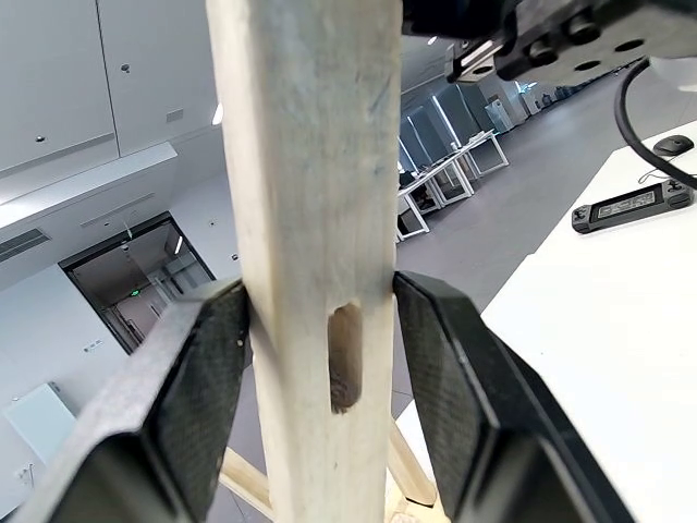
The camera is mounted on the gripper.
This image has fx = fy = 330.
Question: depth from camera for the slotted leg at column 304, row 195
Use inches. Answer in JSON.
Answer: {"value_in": 2.9}

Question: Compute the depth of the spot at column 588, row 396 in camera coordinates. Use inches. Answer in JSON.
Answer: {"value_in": 17.1}

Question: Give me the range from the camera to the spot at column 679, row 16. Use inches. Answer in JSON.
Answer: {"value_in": 3.1}

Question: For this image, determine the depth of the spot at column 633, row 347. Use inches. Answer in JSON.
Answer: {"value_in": 18.3}

